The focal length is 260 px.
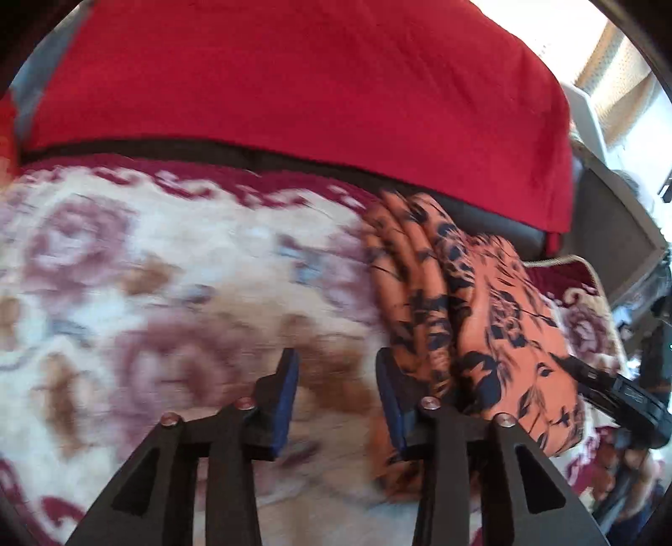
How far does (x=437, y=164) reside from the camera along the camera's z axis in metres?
0.327

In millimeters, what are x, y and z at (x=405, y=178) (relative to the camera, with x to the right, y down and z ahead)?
(96, -148, 326)

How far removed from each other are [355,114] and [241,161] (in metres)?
0.158

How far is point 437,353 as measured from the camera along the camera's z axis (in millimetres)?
126

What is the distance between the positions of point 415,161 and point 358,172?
0.285 ft

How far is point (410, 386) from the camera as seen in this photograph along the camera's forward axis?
0.286ft

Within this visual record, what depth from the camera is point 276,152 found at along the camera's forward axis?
28.4 centimetres

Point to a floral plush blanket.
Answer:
(168, 273)

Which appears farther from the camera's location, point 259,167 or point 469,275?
point 259,167

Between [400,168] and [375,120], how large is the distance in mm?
75

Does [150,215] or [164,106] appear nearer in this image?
[150,215]

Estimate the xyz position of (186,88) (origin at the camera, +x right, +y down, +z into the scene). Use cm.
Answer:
(-19.0, -25.3, 21.6)

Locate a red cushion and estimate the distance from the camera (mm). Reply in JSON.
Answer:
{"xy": [315, 93], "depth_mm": 262}

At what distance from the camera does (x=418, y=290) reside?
6.05 inches

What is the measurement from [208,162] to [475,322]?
0.325m

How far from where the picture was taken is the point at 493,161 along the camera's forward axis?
0.344m

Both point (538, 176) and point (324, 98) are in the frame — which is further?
point (538, 176)

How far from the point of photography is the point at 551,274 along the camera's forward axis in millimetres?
455

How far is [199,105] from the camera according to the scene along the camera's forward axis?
0.762ft
